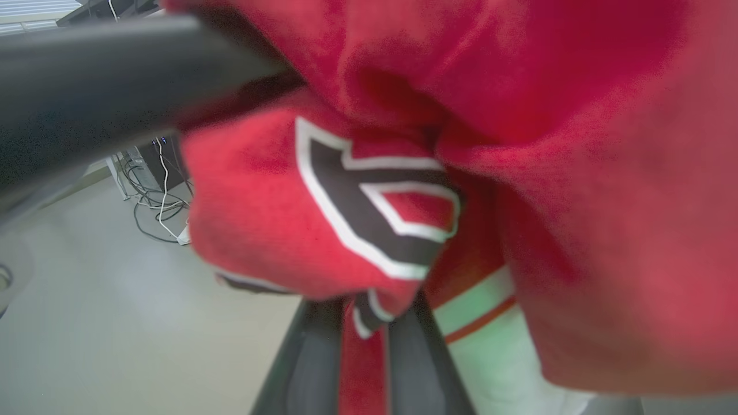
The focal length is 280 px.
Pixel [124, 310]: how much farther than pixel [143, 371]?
18.9 centimetres
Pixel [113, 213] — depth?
147.5 centimetres
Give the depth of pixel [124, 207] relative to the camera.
152.2 centimetres
